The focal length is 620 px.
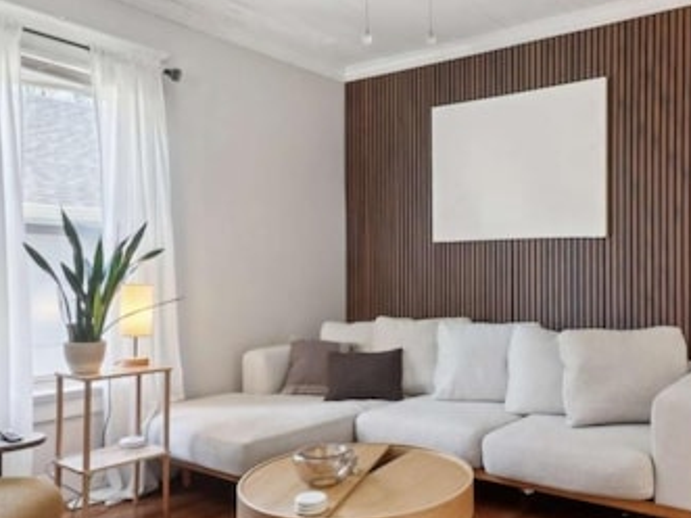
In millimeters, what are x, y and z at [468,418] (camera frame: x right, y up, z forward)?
(660, -847, 3219)

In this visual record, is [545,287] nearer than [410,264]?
Yes

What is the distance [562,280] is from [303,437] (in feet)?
6.11

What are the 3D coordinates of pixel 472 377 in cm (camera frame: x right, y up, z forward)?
(78, -71, 367)

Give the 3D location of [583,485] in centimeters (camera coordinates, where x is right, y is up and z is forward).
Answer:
(106, -101, 262)

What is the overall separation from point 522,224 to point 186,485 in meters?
2.56

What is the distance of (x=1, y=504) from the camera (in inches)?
86.2

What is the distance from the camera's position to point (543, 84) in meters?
3.91

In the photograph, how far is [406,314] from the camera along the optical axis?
467 centimetres

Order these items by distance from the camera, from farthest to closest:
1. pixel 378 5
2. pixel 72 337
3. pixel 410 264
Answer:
pixel 410 264 > pixel 378 5 > pixel 72 337

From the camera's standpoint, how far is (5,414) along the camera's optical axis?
10.5 feet

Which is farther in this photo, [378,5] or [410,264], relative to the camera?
[410,264]

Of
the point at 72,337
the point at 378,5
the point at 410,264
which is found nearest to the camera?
the point at 72,337

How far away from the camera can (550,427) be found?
9.72 feet

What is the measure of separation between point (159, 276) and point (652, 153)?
296cm

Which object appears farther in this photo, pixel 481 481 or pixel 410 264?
pixel 410 264

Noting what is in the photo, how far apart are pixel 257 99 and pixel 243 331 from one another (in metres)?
1.60

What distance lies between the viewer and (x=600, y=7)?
11.8 feet

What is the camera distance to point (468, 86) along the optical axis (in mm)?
4325

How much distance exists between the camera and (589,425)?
2.93 m

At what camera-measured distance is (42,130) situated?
11.8ft

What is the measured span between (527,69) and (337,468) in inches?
114

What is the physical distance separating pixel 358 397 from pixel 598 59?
2.54 meters
